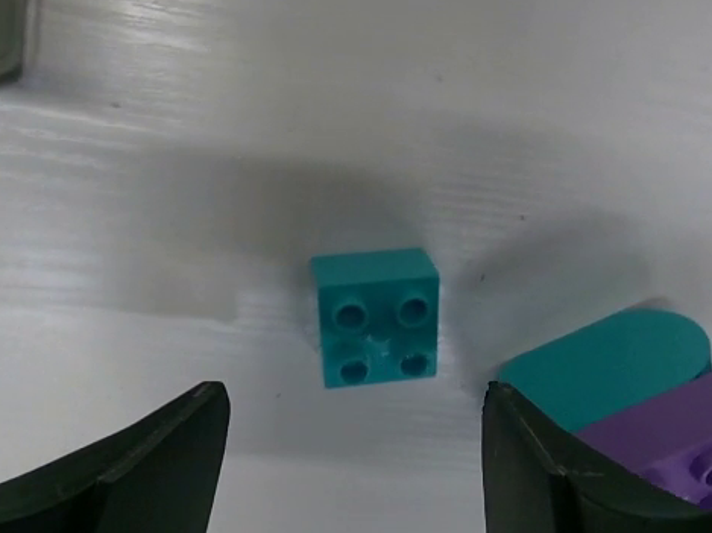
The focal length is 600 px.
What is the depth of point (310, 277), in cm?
16.5
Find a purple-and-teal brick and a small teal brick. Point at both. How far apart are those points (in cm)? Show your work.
Purple-and-teal brick: at (664, 395), depth ≈ 15.2 cm
Small teal brick: at (374, 315), depth ≈ 15.4 cm
Difference across the image ≈ 7.7 cm
Depth difference = 15.4 − 15.2 = 0.2 cm
Total distance = √(difference across the image² + depth difference²) = √(7.7² + 0.2²) = 7.7 cm
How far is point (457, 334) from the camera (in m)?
0.181
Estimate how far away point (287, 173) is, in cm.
15.0
